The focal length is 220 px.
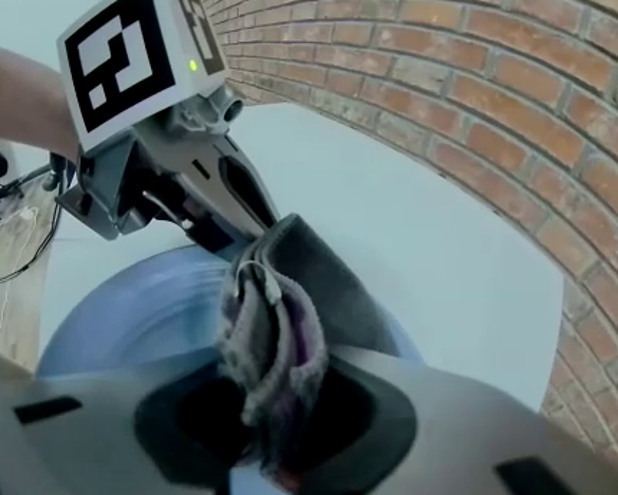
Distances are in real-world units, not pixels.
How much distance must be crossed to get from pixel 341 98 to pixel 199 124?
51.1 cm

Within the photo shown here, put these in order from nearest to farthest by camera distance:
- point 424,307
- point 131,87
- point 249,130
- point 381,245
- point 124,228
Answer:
point 131,87
point 124,228
point 424,307
point 381,245
point 249,130

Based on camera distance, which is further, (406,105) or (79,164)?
(406,105)

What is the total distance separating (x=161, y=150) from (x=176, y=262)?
9.7 cm

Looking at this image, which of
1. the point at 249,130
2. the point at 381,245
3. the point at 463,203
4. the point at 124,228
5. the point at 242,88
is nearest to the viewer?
the point at 124,228

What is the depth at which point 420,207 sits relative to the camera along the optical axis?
0.990 feet

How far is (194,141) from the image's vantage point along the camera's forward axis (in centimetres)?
10.5

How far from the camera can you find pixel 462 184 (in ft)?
1.174

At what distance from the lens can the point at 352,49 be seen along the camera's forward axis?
38.7 cm

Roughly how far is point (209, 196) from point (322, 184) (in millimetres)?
226

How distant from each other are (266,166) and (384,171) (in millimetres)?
202

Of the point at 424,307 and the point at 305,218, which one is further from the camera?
the point at 305,218

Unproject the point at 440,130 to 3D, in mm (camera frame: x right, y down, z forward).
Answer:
(247, -209, 345)

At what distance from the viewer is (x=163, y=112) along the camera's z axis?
82mm

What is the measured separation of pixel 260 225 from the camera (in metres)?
0.145

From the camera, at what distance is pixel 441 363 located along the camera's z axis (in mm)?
160

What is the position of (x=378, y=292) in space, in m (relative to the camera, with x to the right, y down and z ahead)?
(0.065, 0.042, 0.200)

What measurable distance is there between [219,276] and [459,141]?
16.96 inches

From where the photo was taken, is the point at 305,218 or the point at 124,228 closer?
the point at 124,228

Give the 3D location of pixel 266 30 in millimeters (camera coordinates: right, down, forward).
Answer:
(-122, -752, 546)

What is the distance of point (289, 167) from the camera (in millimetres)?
334

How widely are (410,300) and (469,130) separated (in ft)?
1.053

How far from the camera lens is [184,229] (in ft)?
0.387
